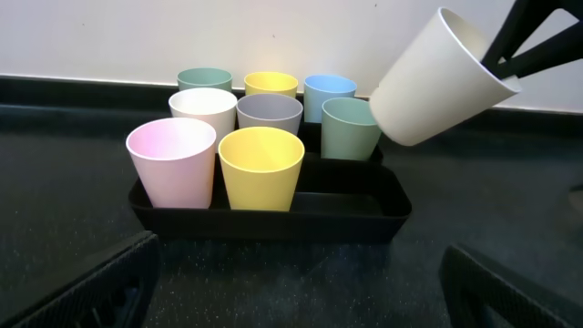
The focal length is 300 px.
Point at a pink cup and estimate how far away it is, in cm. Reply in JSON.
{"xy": [170, 144], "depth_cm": 29.5}
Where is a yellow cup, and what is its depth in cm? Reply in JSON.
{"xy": [261, 150], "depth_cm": 31.2}
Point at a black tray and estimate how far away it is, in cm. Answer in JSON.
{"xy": [351, 205], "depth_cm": 34.9}
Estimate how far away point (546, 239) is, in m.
0.337
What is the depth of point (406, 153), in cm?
49.7
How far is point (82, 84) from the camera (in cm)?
50.1
